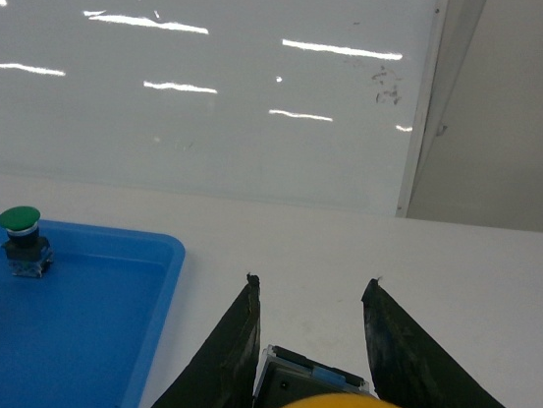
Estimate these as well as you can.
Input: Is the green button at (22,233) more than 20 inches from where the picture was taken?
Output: no
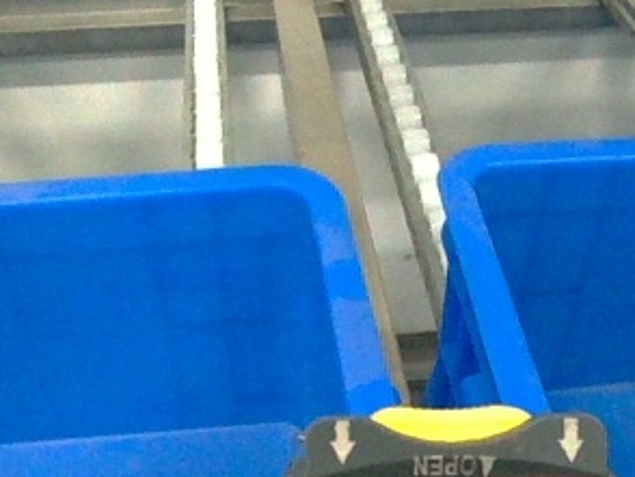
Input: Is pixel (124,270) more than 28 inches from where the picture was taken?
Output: no
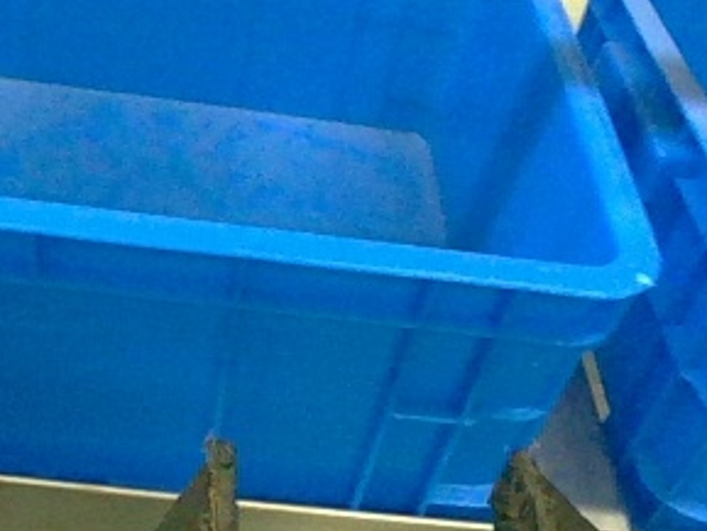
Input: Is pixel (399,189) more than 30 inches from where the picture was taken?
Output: no
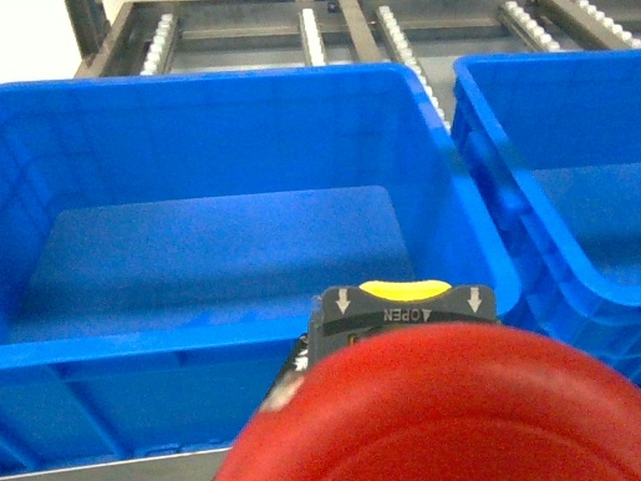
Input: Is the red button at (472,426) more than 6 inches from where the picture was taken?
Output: no
